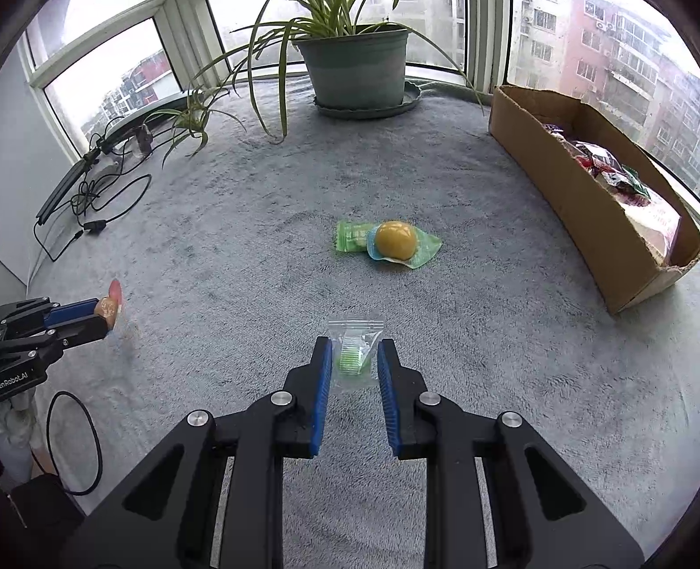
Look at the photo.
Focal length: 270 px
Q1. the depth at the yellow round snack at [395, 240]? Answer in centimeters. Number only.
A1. 17.4

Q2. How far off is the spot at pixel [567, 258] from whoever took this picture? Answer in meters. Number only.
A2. 0.166

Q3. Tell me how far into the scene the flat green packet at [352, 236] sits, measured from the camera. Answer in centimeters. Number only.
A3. 19.4

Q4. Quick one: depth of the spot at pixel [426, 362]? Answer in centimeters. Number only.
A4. 14.8

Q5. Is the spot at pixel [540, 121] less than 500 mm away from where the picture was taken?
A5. yes

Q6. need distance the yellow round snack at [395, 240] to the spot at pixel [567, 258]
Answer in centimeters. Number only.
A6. 14.3

